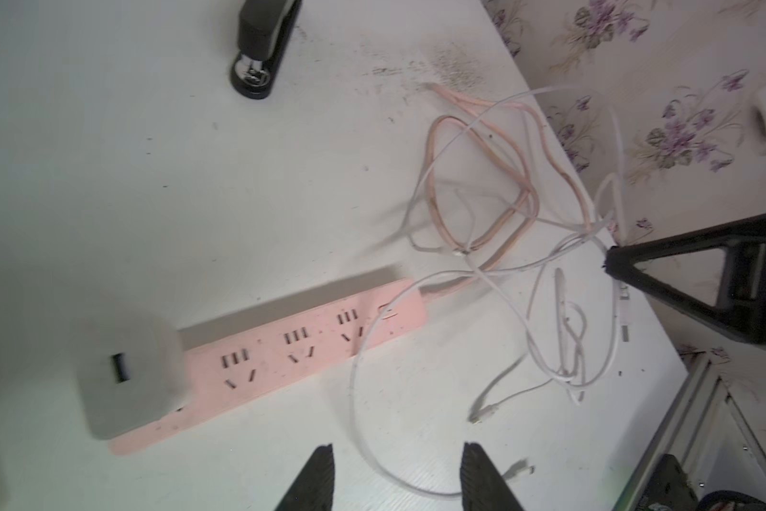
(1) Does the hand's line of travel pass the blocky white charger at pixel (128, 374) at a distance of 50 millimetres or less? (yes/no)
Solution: no
